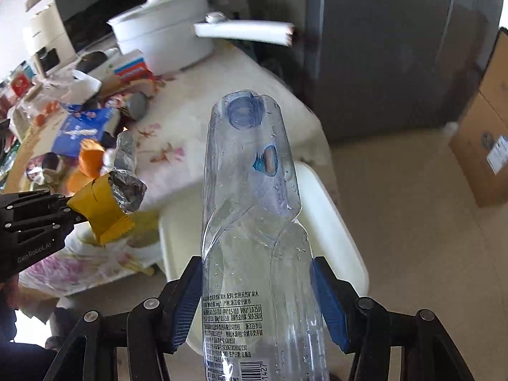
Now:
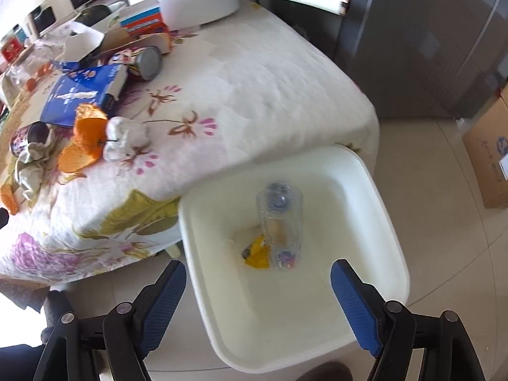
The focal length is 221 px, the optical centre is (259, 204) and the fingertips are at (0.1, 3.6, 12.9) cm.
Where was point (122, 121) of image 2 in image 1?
[115, 151]
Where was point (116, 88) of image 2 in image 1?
[112, 127]
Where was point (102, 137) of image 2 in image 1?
[100, 164]
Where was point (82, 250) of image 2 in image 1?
[84, 255]
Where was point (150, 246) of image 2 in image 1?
[142, 259]
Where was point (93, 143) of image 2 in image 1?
[94, 169]
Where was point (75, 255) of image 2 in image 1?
[78, 261]
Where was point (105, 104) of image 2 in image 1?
[103, 140]
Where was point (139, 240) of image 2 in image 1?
[132, 252]
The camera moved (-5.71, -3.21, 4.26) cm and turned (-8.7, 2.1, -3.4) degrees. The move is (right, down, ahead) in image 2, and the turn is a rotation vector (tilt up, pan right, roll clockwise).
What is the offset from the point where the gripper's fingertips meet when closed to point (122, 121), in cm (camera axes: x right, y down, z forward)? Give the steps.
Same point in image 1: (115, 151)
Lens distortion: too large to triangulate
Depth ≈ 17.1 cm
Right of the camera ≈ -13.0 cm
Down from the camera ≈ -8.0 cm
From the fingertips = (right, down, depth) - fingertips = (-13.0, -8.0, 17.1) - (0.1, 3.6, 12.9) = (-13.1, -11.6, 4.2) cm
Is that point where the fingertips would close? no
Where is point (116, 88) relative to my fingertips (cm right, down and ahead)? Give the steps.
Same point in image 1: (112, 127)
Lens distortion: too large to triangulate
Depth ≈ 19.9 cm
Right of the camera ≈ -17.3 cm
Down from the camera ≈ -14.1 cm
From the fingertips = (right, down, depth) - fingertips = (-17.3, -14.1, 19.9) - (0.1, 3.6, 12.9) = (-17.4, -17.7, 7.0) cm
Is that point where the fingertips would close? no
